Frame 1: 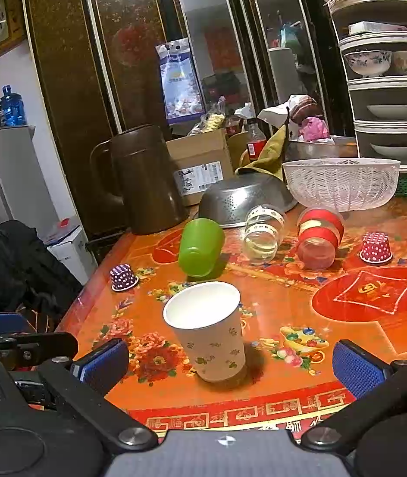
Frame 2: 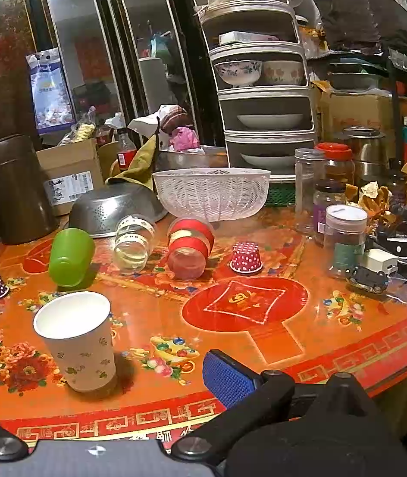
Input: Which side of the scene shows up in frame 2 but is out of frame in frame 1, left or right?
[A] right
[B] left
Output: [A] right
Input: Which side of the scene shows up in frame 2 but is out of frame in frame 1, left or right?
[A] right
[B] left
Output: [A] right
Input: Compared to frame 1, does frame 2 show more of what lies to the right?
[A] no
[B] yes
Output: [B] yes
